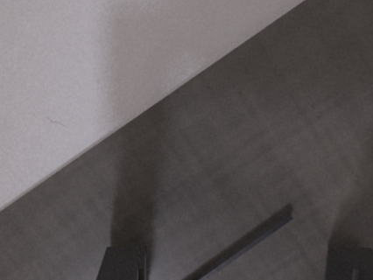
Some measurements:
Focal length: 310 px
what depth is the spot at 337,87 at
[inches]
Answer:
~4.8 inches
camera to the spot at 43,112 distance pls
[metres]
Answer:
~0.115 metres
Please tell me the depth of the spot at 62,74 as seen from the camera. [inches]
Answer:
~4.5 inches
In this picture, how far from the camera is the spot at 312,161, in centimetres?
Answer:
~12.5 centimetres
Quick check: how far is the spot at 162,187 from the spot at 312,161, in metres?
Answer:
~0.059 metres
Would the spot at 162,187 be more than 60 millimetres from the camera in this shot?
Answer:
yes
